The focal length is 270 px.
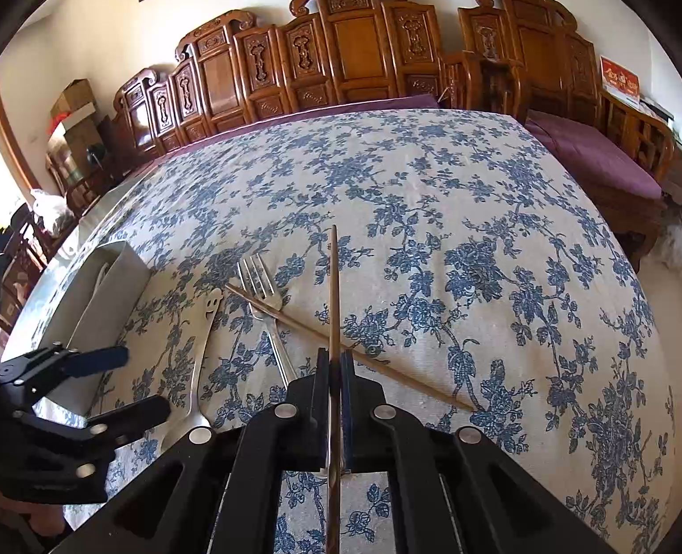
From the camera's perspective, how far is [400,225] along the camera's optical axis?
243 mm

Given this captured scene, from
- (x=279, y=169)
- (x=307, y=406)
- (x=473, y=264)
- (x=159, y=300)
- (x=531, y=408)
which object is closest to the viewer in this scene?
(x=307, y=406)

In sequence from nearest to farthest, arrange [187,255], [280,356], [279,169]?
1. [280,356]
2. [187,255]
3. [279,169]

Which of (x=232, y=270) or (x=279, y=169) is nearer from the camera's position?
(x=232, y=270)

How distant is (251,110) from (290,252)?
1239 mm

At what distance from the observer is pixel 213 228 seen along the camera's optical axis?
0.307 m

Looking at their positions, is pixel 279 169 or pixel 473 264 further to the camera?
pixel 279 169

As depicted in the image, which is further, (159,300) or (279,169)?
(279,169)

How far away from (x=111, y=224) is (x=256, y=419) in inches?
26.23

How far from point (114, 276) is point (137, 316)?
0.052m

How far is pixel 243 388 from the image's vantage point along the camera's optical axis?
16.6 centimetres

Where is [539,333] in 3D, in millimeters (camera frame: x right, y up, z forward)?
(137, -37, 149)

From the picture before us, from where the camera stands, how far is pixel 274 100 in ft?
3.494

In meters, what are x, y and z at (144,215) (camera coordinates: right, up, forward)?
(-0.378, 0.125, 0.419)

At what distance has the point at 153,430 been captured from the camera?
0.149 m

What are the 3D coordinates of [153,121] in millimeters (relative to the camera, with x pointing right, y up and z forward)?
(-1164, 1002, 1202)

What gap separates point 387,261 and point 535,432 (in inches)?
6.55

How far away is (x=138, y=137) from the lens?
1284mm

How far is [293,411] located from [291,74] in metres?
1.333

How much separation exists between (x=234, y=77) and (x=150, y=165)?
0.745 m

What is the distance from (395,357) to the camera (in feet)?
0.535

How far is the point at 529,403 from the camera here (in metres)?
0.122

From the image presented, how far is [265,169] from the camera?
1.278 feet
